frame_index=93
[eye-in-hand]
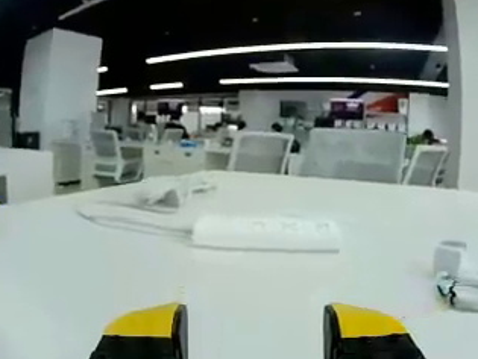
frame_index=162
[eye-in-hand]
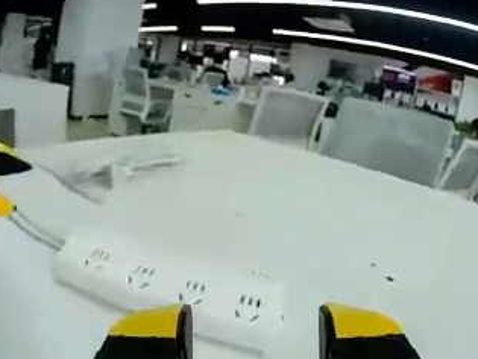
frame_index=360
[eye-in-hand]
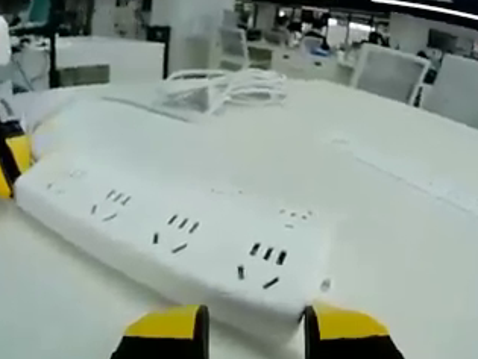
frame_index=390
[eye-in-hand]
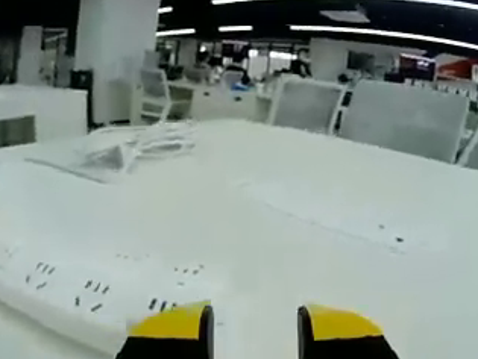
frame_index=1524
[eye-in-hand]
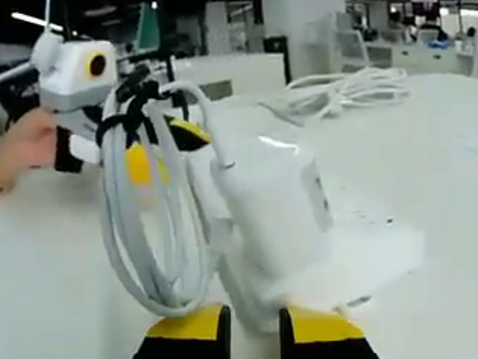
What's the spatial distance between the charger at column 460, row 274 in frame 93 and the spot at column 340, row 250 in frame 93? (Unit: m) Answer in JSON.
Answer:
{"value_m": 0.17}
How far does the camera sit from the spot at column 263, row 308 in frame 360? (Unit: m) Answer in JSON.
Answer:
{"value_m": 0.13}
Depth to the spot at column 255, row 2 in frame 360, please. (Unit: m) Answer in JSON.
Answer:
{"value_m": 4.81}
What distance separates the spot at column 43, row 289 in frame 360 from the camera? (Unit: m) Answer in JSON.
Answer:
{"value_m": 0.14}
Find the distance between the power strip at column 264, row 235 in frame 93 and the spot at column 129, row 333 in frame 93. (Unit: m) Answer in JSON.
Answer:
{"value_m": 0.34}
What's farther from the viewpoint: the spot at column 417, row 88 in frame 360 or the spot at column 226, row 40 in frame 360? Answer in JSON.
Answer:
{"value": "spot at column 226, row 40 in frame 360"}
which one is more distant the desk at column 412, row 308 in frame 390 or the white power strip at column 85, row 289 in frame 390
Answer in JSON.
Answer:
{"value": "desk"}
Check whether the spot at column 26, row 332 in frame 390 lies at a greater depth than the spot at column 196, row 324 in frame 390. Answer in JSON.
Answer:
{"value": true}
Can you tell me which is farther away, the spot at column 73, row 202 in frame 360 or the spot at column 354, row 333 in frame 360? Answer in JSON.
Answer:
{"value": "spot at column 73, row 202 in frame 360"}
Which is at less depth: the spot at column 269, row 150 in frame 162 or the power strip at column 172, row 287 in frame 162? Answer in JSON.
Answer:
{"value": "power strip at column 172, row 287 in frame 162"}
